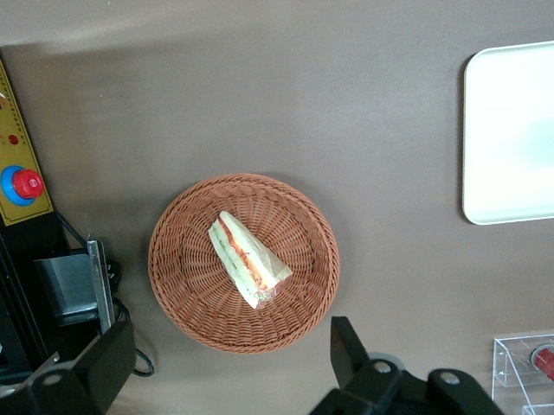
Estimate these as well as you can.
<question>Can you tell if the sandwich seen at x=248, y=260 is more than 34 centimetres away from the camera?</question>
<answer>yes</answer>
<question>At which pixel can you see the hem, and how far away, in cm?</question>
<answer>not visible</answer>
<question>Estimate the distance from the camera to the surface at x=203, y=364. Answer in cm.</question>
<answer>60.9</answer>
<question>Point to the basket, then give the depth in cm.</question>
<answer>x=183, y=295, 55.1 centimetres</answer>
